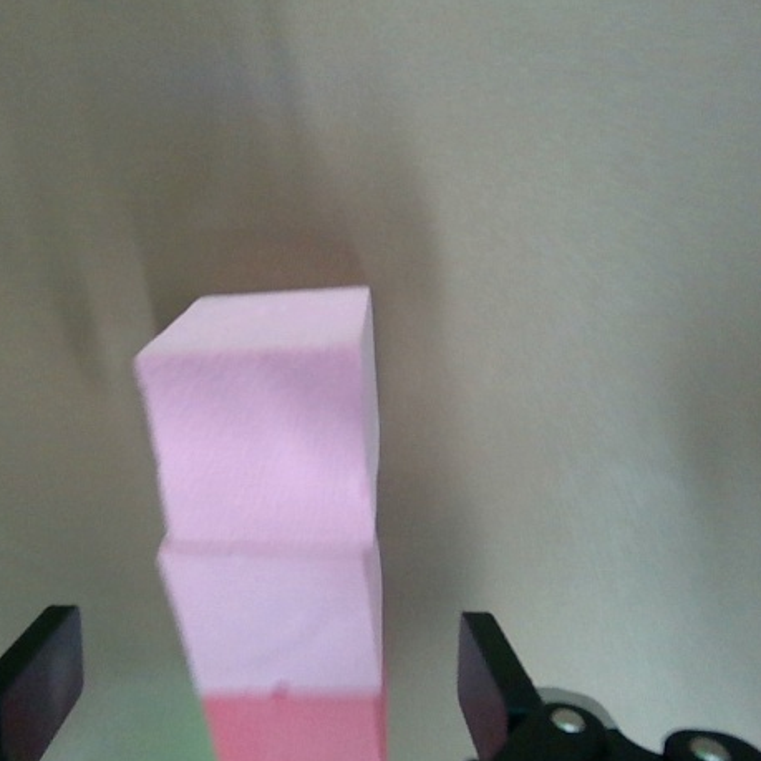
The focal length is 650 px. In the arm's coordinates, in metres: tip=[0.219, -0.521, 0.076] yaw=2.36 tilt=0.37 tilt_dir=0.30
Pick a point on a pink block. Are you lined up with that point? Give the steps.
Pink block: at (290, 743)
Going straight down, the gripper lands at: (291, 580)
Offset right in the image: about -0.002 m
Offset up in the image: about -0.069 m
Image right, in the arm's axes = (cos(yaw), sin(yaw)) = (cos(2.36), sin(2.36)) = (-0.710, 0.704)
Image up, in the arm's axes = (-sin(yaw), cos(yaw)) = (-0.704, -0.710)
Move = offset right * image right + offset up * image up = -0.002 * (-0.710, 0.704) + (-0.069) * (-0.704, -0.710) = (0.050, 0.048) m
New position = tip + move = (0.219, -0.521) + (0.050, 0.048) = (0.269, -0.473) m
Length of the move = sqrt(0.050^2 + 0.048^2) = 0.069 m
Lined up (within 0.02 m)? 0.069 >= 0.02, so no
